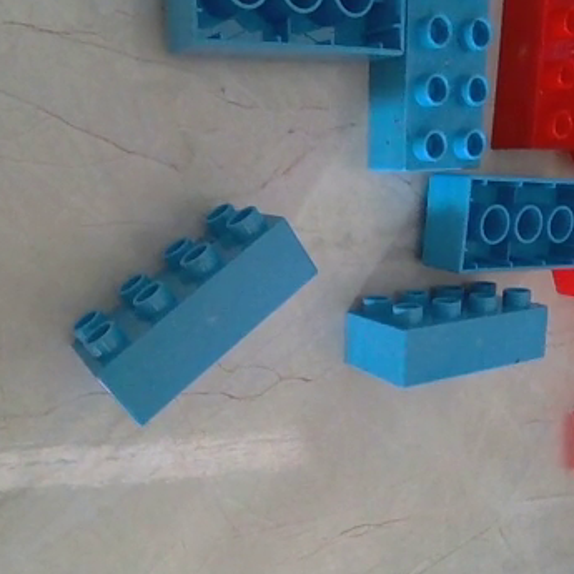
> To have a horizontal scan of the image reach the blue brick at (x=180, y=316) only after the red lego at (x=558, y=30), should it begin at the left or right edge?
right
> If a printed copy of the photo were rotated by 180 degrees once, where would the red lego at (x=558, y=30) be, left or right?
left
